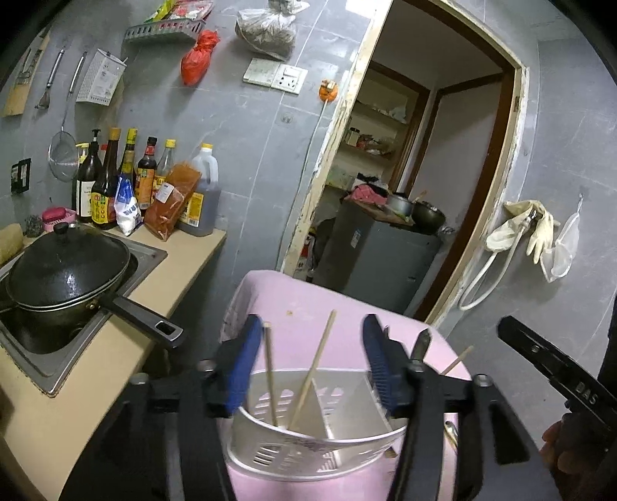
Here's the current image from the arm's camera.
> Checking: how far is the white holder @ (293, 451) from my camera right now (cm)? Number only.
13.5
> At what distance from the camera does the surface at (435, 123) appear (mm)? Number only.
1483
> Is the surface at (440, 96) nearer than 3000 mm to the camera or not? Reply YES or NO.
YES
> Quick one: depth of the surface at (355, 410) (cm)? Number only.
20.8
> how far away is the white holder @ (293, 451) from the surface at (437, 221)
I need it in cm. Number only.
135.1
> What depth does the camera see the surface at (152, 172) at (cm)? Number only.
55.4
